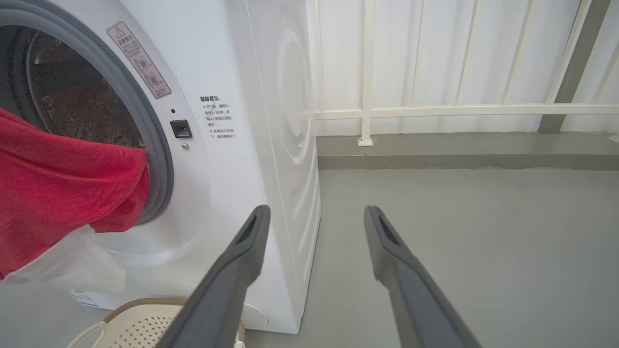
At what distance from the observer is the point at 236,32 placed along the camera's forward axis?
0.214 metres

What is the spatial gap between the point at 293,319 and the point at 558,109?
1293 millimetres

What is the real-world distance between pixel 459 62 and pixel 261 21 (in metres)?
0.986

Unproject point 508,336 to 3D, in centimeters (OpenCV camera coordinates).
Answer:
(38.6, 31.3, 43.3)

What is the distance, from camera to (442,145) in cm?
101.4

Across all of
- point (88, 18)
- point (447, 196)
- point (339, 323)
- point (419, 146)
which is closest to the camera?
point (88, 18)

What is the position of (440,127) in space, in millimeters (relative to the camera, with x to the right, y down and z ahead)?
(629, -216, 1107)

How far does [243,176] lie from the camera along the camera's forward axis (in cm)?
27.9

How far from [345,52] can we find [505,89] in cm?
67.3

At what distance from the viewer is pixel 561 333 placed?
41.9 centimetres

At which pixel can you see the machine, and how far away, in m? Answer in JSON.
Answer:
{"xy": [270, 121], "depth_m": 0.297}

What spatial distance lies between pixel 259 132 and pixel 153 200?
207 millimetres

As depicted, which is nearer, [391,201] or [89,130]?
[89,130]

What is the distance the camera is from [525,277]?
1.737 ft

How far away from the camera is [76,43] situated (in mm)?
241

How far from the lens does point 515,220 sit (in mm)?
684

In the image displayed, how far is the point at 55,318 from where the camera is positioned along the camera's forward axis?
21.76 inches

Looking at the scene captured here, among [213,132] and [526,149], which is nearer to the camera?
[213,132]

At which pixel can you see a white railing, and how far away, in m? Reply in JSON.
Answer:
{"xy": [435, 110], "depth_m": 0.976}
